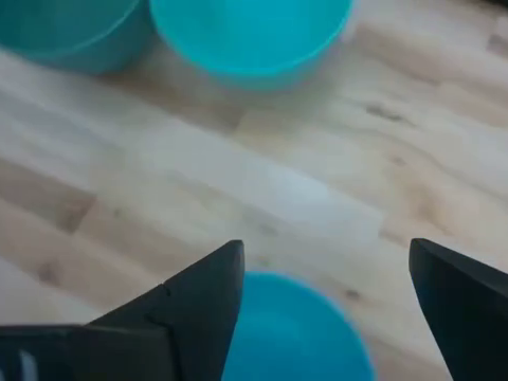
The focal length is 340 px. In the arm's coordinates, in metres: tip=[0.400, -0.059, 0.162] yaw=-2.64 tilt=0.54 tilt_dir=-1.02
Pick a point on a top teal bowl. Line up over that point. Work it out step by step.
Top teal bowl: at (252, 40)
Spot straight below the gripper: (313, 252)
Gap right in the image ≈ -0.056 m
Gap up in the image ≈ 0.193 m
Image right, in the arm's axes = (cos(yaw), sin(yaw)) = (cos(-2.64), sin(-2.64)) = (-0.877, -0.481)
Image up, in the arm's axes = (-sin(yaw), cos(yaw)) = (0.481, -0.877)
Move = gap right × image right + gap up × image up = -0.056 × (-0.877, -0.481) + 0.193 × (0.481, -0.877) = (0.142, -0.142) m
Goal = tip + move = (0.400, -0.059) + (0.142, -0.142) = (0.542, -0.201) m
Distance to move = √(0.142² + (-0.142)²) = 0.201 m
Lined up already (within 0.02 m)? 0.201 ≥ 0.02, so no
